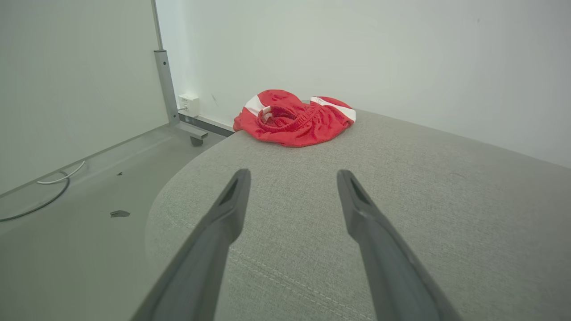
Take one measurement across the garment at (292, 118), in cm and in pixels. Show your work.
True span ≈ 20.8 cm
Endpoints: (241, 111), (346, 127)
Span in the image = √((346 − 241)² + (127 − 111)²) = 106 px
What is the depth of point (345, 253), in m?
0.226
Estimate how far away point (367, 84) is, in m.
0.690
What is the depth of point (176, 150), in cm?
92.5
